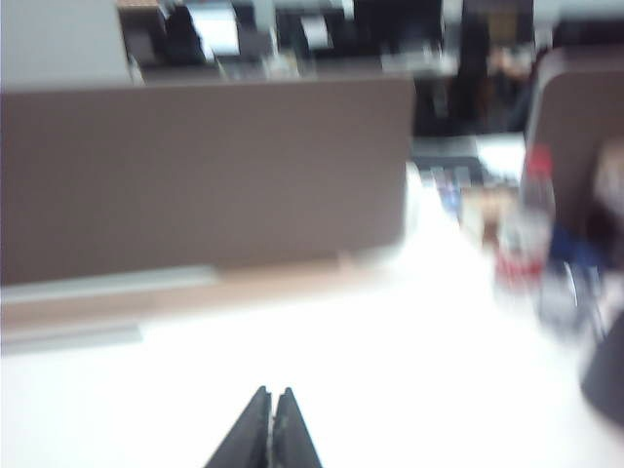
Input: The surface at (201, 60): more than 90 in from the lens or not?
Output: Yep
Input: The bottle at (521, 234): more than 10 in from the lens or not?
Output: Yep
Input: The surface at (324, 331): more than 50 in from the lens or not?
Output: Nope
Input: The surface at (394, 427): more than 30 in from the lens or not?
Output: Nope
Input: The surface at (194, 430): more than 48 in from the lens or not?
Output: Nope
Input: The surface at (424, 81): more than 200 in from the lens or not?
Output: Nope
